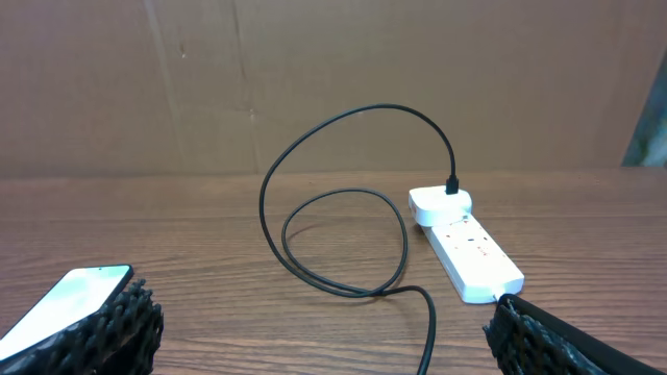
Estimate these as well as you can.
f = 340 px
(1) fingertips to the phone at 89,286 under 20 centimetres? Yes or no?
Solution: No.
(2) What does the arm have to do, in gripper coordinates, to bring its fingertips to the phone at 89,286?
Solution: 26.5 centimetres left, 18.1 centimetres down, 21.3 centimetres forward.
